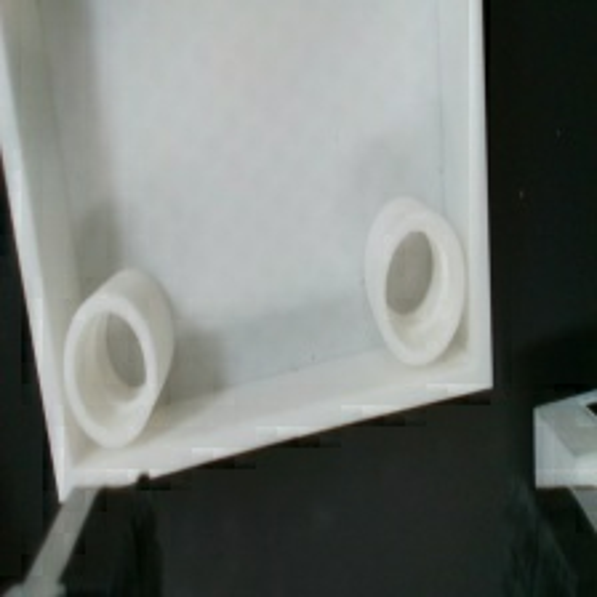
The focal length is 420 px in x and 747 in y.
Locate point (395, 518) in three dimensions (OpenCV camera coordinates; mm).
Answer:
(44, 60, 200)

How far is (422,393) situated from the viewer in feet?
0.526

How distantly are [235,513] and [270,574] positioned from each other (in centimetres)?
2.4

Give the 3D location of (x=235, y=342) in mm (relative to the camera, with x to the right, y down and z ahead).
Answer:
(-29, 12, 183)

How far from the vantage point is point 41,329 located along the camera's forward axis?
15.3 centimetres

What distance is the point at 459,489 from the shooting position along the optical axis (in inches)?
7.86

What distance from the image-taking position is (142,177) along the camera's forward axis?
173 millimetres

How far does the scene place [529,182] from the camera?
0.599ft

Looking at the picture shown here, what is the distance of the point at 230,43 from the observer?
0.167 meters

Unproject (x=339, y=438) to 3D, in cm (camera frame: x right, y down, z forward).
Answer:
(1.7, 3.7, 19.3)

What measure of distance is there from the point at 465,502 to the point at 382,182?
0.096 metres

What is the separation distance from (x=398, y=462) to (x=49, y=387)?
0.146 meters

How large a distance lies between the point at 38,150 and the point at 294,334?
0.106m

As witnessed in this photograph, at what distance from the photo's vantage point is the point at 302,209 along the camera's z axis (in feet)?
0.580

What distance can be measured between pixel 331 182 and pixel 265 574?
0.108 metres

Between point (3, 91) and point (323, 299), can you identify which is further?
point (323, 299)

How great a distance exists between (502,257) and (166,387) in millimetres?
151

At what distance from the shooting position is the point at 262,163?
174 mm

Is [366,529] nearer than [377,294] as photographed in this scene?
No

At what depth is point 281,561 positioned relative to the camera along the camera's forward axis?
200 millimetres

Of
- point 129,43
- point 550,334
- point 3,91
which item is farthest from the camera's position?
point 550,334

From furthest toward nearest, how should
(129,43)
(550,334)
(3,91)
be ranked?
1. (550,334)
2. (129,43)
3. (3,91)

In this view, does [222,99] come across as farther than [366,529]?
No
